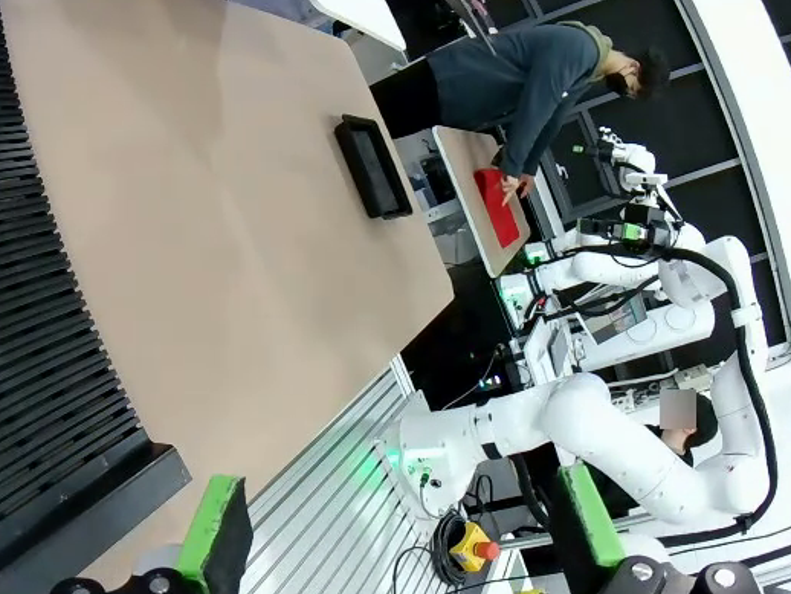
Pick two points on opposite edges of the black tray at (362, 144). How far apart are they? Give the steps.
True size ≈ 18.7 cm
Opposite edges: (351, 117), (393, 217)
Size in the image = sqrt((393 - 351)^2 + (217 - 117)^2) = 108 px
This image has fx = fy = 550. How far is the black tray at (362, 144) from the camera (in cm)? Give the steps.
Depth = focal length * true size / size in the image = 550 * 18.7 / 108 = 95.2 cm
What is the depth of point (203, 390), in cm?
46.8
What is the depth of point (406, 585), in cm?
92.1
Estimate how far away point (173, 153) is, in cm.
51.5
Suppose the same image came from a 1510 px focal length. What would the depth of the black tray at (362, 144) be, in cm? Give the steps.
Depth = focal length * true size / size in the image = 1510 * 18.7 / 108 = 261.5 cm
